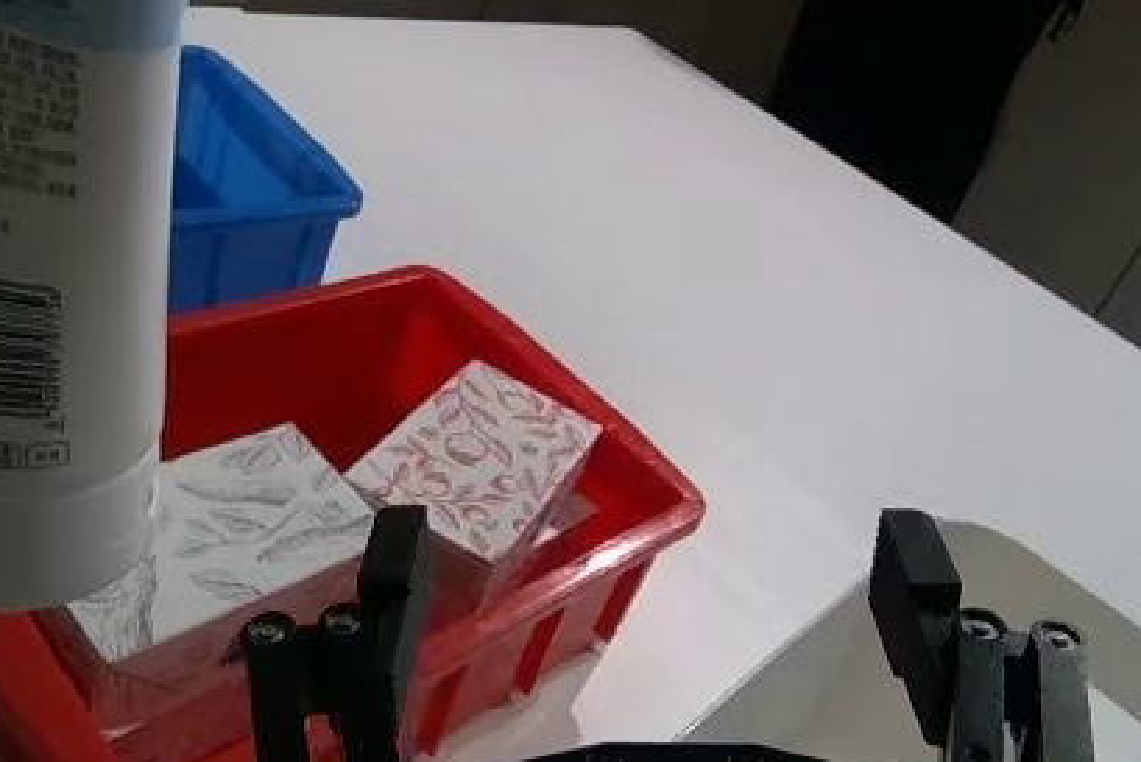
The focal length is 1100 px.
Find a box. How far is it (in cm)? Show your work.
Pixel: (260, 534)
Endpoints: (67, 668), (337, 474)
Apparent size = √((337 − 67)² + (668 − 474)²) = 332 px
Physical size ≈ 9.7 cm
Distance = focal length × physical size ÷ apparent size = 1100 × 9.7 ÷ 332 = 32.1 cm
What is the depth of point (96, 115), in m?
0.181
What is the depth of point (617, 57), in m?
1.057
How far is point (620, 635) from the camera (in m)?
0.463
